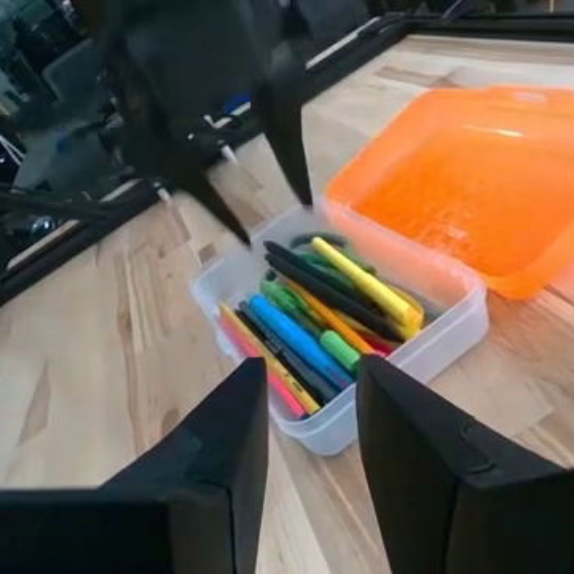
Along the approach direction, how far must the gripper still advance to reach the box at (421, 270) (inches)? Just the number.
8.1
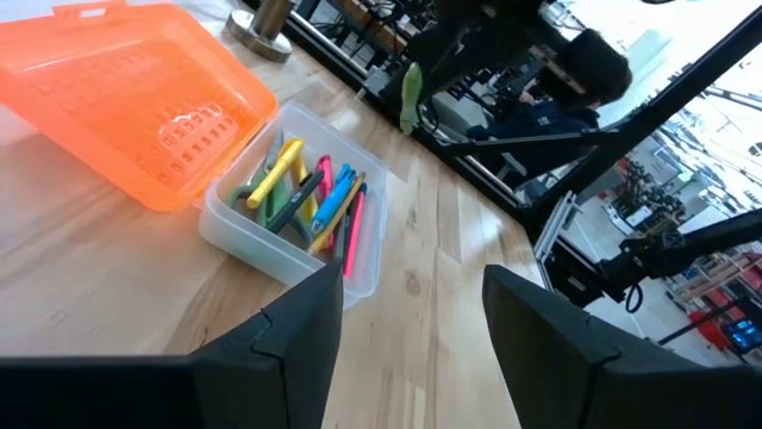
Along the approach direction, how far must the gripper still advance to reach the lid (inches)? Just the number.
8.5
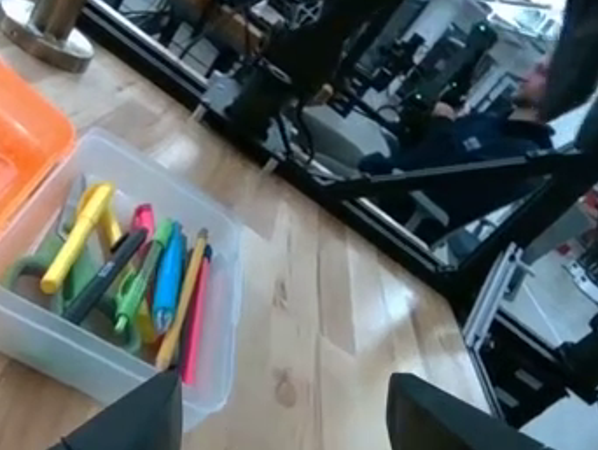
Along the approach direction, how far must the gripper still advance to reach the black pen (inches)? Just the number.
6.7
